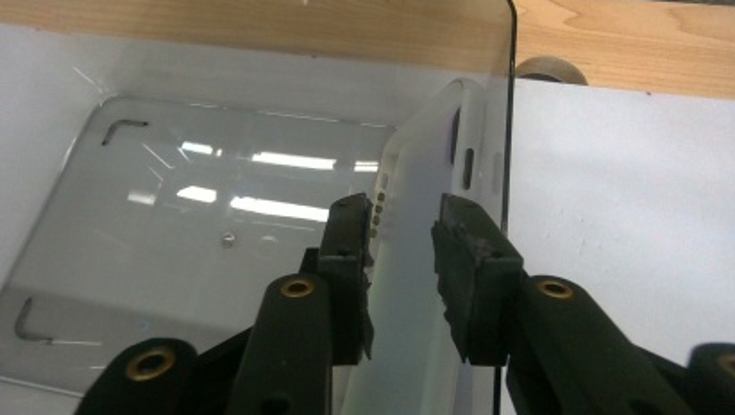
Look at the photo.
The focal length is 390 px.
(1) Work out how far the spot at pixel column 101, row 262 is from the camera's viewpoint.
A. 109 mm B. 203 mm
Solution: B.
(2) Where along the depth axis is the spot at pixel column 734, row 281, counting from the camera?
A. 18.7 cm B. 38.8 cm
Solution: A.
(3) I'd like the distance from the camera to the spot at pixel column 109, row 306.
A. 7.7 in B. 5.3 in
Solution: A.
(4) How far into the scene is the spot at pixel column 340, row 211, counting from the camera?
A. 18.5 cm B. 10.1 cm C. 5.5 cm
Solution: B.
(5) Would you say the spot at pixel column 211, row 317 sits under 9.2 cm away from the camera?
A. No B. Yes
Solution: A.
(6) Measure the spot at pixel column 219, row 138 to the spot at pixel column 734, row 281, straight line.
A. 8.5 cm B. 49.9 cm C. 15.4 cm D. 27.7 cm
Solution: D.
